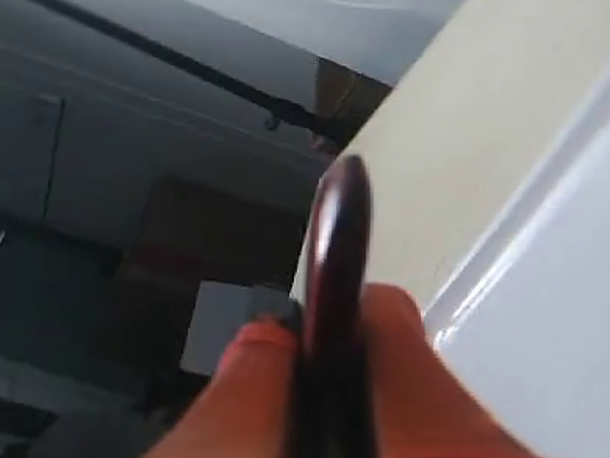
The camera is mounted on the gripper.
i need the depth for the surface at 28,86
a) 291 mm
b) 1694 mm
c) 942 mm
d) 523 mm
b
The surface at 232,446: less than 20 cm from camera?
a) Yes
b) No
a
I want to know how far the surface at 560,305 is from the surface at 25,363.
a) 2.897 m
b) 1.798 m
a
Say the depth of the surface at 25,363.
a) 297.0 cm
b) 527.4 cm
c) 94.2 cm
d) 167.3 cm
a
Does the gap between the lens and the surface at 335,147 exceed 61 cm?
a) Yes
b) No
a
